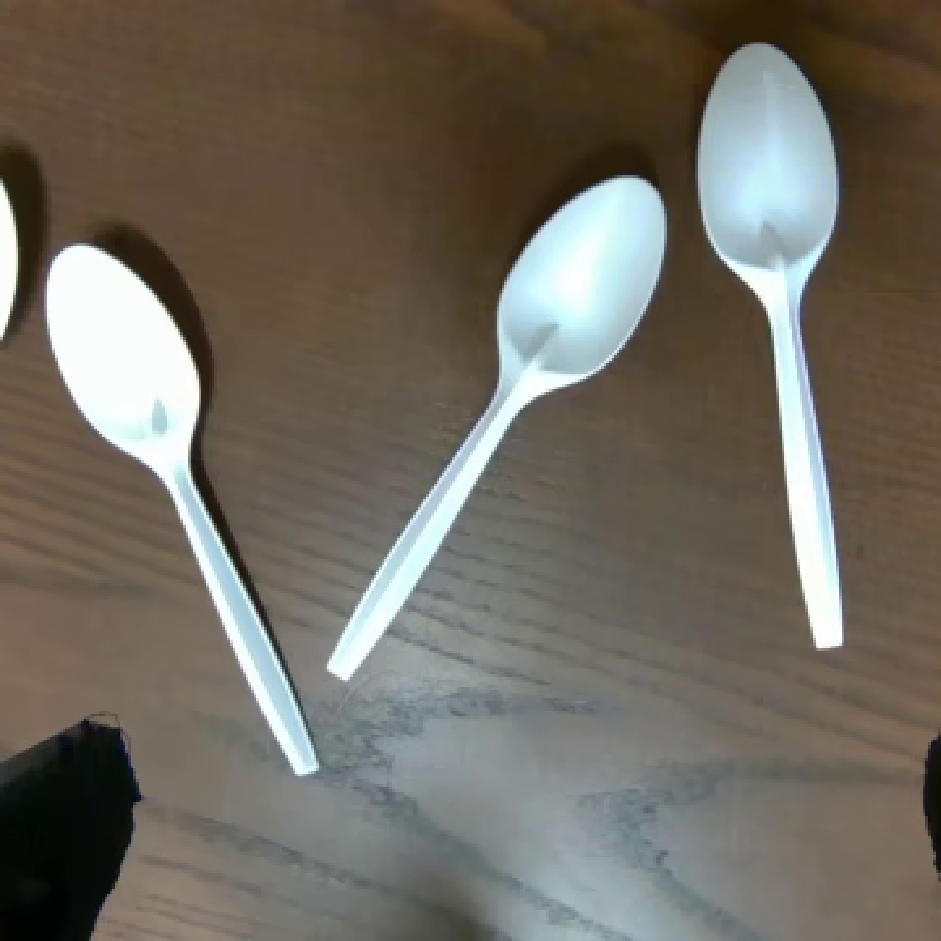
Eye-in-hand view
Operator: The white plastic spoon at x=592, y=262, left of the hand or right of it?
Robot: right
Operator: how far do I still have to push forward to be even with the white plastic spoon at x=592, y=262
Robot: 6.4 in
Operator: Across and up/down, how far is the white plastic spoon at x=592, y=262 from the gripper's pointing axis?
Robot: 0.8 in right, 0.9 in up
